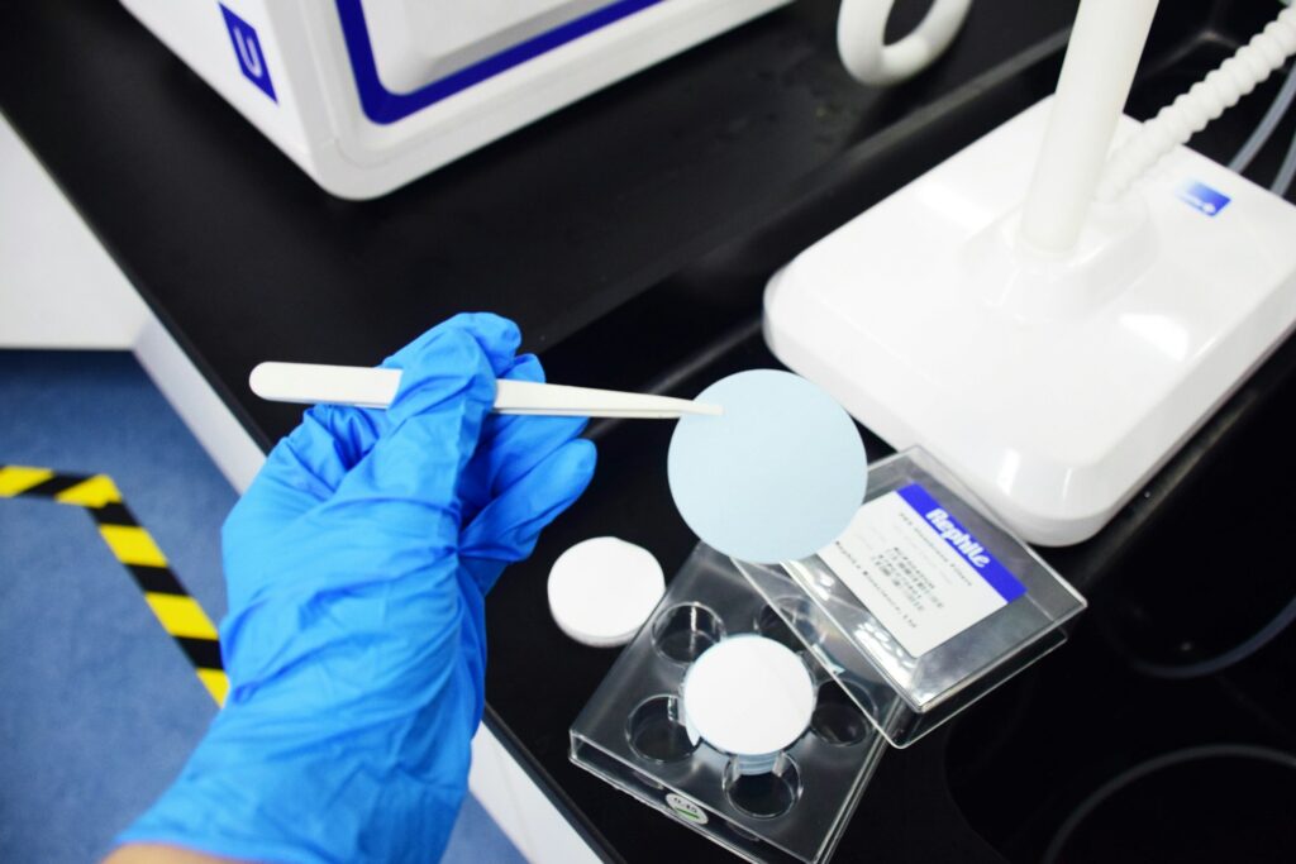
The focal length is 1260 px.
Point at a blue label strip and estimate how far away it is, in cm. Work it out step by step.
Pixel: (962, 542)
Edges: (904, 487), (1019, 596)
Size in the image = √((1019 - 904)² + (596 - 487)²) = 158 px
Real size ≈ 5.0 cm
Depth = focal length · real size / size in the image = 1260 · 5.0 / 158 = 39.9 cm
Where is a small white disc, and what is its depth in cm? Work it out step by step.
Pixel: (748, 696)
Edges: (682, 696), (814, 696)
Size in the image = 814 - 682 = 132 px
Real size ≈ 3.9 cm
Depth = focal length · real size / size in the image = 1260 · 3.9 / 132 = 37.2 cm
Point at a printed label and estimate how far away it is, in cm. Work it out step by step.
Pixel: (918, 569)
Edges: (848, 528), (992, 610)
Size in the image = √((992 - 848)² + (610 - 528)²) = 166 px
Real size ≈ 5.2 cm
Depth = focal length · real size / size in the image = 1260 · 5.2 / 166 = 39.5 cm
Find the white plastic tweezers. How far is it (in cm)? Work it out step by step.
Pixel: (504, 394)
Edges: (248, 378), (722, 410)
Size in the image = √((722 - 248)² + (410 - 378)²) = 475 px
Real size ≈ 13.3 cm
Depth = focal length · real size / size in the image = 1260 · 13.3 / 475 = 35.3 cm
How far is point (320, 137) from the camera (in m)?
0.441
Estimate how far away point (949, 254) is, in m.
0.448
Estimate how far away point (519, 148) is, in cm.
53.3
